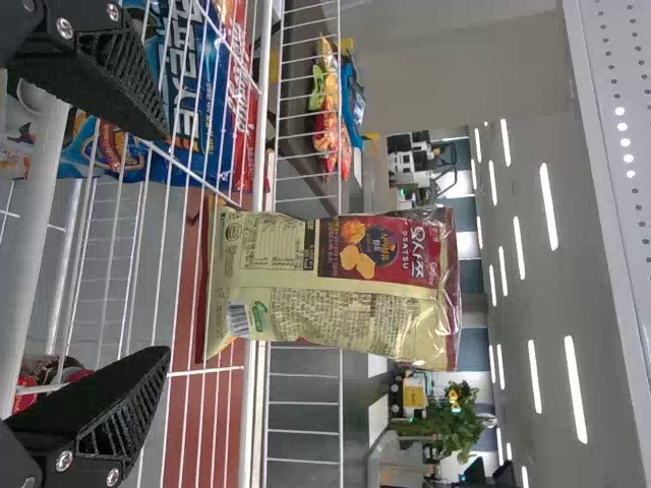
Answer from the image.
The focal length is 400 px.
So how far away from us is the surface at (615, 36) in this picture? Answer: 37.3 centimetres
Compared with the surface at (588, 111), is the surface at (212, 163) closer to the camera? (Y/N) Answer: N
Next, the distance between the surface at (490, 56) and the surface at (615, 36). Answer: 176.3 centimetres
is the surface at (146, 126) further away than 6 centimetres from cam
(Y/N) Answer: Y
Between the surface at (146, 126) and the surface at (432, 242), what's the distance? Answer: 29.1 centimetres
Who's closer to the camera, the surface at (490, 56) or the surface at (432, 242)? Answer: the surface at (432, 242)
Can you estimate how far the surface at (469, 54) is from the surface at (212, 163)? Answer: 185.5 centimetres
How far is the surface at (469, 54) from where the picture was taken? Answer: 190.6 centimetres
